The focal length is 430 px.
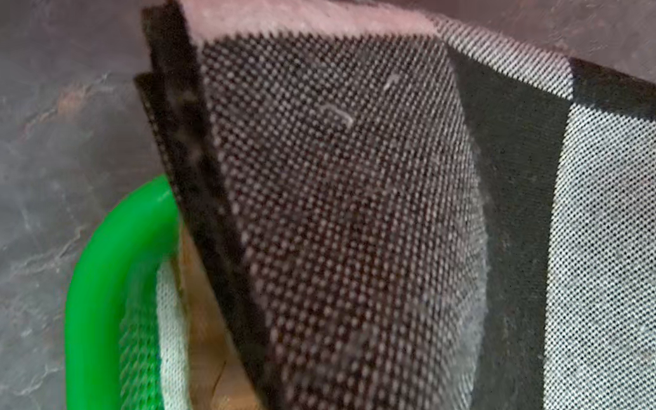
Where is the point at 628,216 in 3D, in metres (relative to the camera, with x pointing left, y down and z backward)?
(-0.132, 0.005, -0.170)

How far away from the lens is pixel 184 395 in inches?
10.30

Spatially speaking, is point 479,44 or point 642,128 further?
point 642,128

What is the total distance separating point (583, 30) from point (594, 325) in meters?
0.324

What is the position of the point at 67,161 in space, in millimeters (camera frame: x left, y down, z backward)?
(155, -25, -286)

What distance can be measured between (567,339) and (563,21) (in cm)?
32.1

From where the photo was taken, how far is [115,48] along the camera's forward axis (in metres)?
0.290

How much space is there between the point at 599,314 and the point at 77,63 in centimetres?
32.0

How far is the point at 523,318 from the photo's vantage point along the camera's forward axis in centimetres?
17.0

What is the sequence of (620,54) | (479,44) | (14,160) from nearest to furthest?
(479,44) < (14,160) < (620,54)

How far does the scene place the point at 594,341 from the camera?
17.7 centimetres

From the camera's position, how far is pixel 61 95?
285mm

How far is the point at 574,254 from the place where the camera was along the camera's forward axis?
17.3 centimetres

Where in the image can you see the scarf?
(445,245)

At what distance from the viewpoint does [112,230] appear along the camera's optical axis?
0.666ft

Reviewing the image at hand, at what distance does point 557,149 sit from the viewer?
0.165m

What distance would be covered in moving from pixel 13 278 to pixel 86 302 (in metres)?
0.113

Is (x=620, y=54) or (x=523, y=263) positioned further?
(x=620, y=54)
